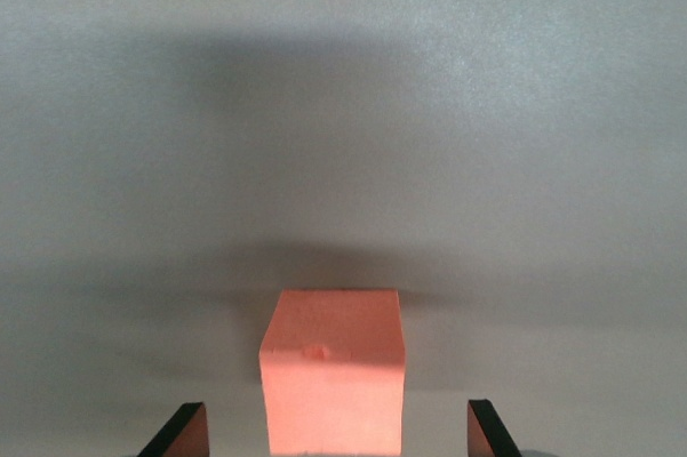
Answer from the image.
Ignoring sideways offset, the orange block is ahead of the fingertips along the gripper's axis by 3.5 cm.
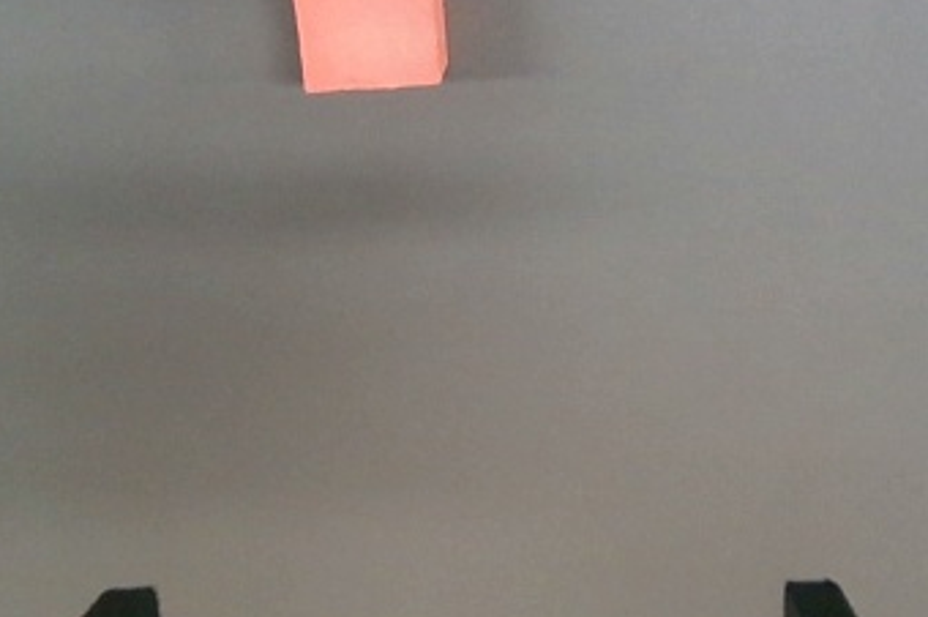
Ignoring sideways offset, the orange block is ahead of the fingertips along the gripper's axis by 32.0 cm.
